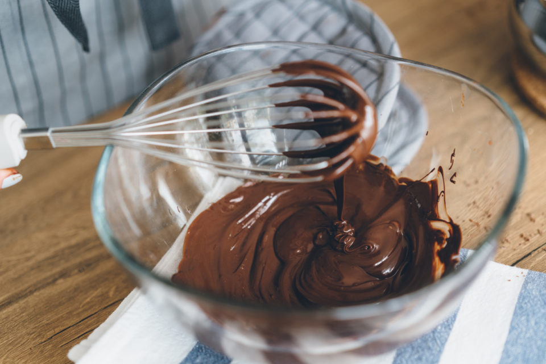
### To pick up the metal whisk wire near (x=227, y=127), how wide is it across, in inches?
The metal whisk wire near (x=227, y=127) measures 2 inches across.

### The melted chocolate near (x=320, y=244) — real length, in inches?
The maximum extent of the melted chocolate near (x=320, y=244) is roughly 6 inches.

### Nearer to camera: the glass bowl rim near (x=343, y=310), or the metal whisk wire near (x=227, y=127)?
Between the glass bowl rim near (x=343, y=310) and the metal whisk wire near (x=227, y=127), the lens is nearest to the glass bowl rim.

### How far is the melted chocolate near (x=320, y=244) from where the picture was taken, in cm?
Along the camera's viewing axis, the melted chocolate near (x=320, y=244) is 45 centimeters out.

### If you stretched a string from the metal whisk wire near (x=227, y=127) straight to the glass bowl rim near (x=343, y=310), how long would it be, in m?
As the crow flies, the metal whisk wire near (x=227, y=127) to the glass bowl rim near (x=343, y=310) is 0.19 meters.

